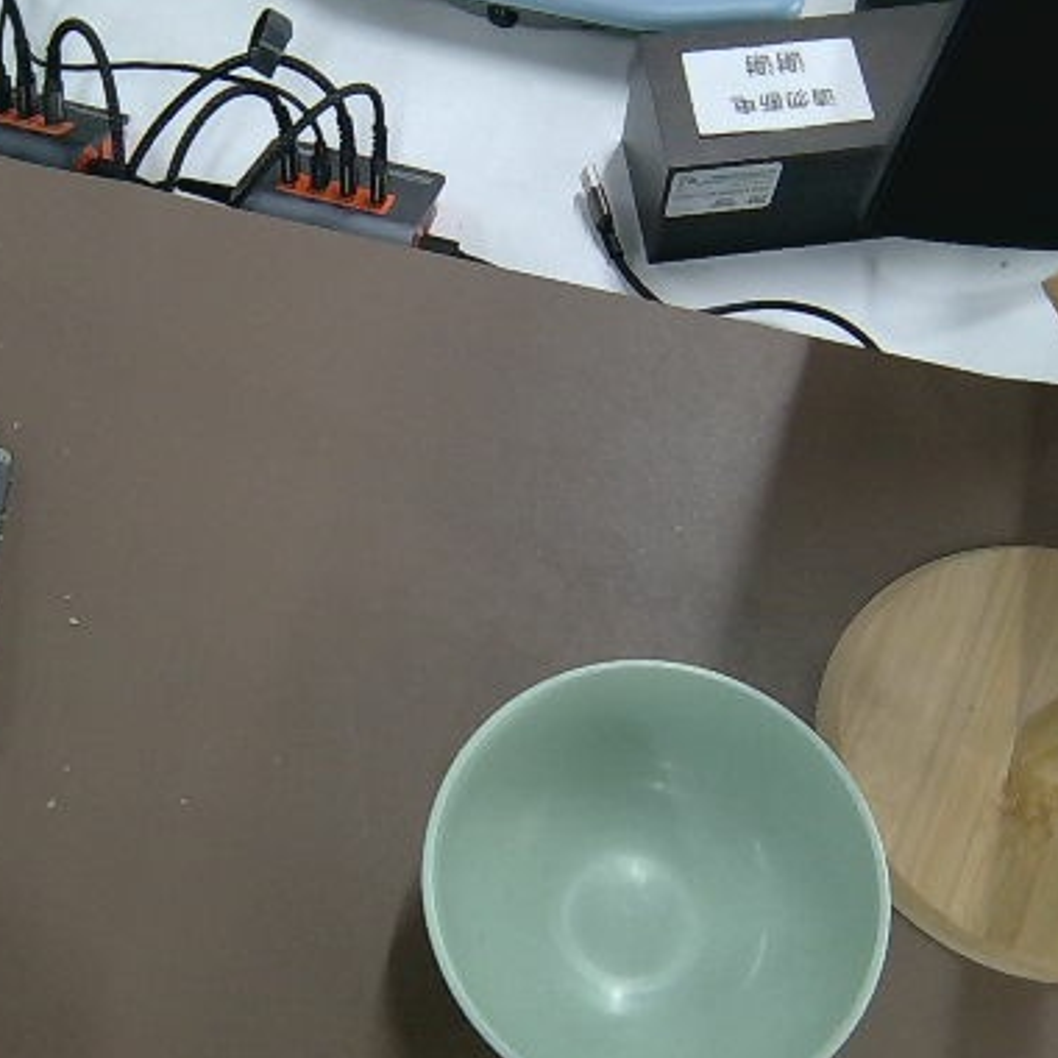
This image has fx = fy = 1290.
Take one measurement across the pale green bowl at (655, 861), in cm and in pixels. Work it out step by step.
Real size: about 13.3 cm
Edges: (424, 892), (889, 892)
Size in pixels = 889 - 424 = 465 px
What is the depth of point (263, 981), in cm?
42.1
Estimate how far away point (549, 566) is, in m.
0.471
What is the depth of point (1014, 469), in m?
0.479
